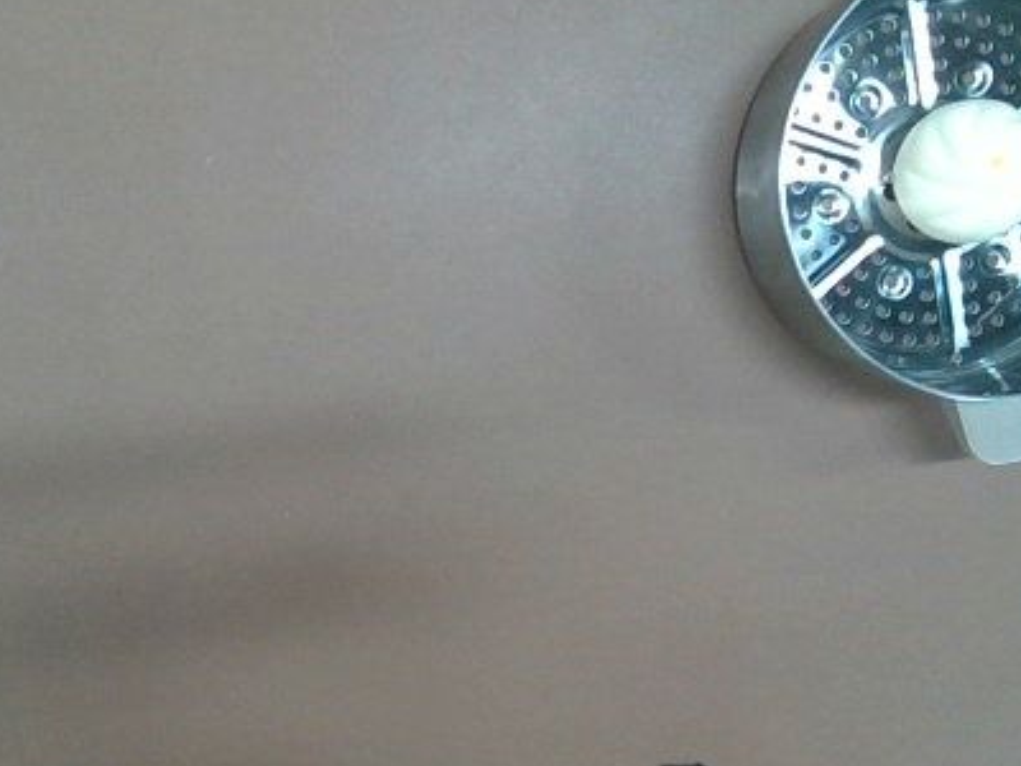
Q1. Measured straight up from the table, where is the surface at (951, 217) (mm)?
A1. 33

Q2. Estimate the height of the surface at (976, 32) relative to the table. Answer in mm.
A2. 0

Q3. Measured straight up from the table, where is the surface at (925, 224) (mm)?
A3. 21

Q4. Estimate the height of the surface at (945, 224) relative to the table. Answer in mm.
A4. 29

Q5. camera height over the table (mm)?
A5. 589

